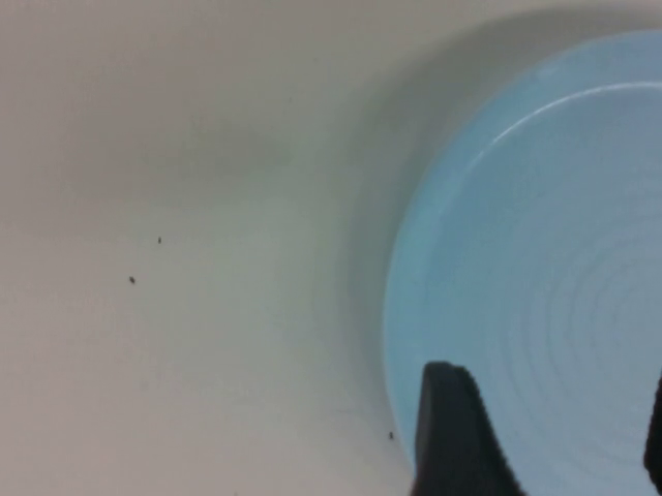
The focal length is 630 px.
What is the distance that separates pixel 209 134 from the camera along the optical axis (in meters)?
0.206

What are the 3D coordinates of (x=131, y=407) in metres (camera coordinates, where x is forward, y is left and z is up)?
(0.196, 0.062, -0.048)

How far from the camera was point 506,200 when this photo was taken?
211 millimetres

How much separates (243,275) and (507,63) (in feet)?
0.375

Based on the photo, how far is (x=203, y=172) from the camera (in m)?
0.204

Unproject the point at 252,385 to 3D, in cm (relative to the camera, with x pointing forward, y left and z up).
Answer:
(19.9, 2.5, -4.2)

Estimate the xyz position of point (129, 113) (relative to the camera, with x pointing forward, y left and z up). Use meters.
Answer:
(0.204, 0.066, 0.046)

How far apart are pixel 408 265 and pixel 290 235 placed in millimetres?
40

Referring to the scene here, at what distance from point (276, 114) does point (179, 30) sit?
42 mm

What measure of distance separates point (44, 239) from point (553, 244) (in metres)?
0.164

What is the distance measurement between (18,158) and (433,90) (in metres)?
0.136

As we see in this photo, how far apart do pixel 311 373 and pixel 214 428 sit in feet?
0.113

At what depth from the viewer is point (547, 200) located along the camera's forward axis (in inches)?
8.35

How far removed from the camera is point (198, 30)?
8.22 inches

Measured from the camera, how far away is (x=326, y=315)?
20.3 centimetres

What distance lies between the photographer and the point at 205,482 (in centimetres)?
19.5

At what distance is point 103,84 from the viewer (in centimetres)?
20.5

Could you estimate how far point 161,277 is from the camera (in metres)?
0.200
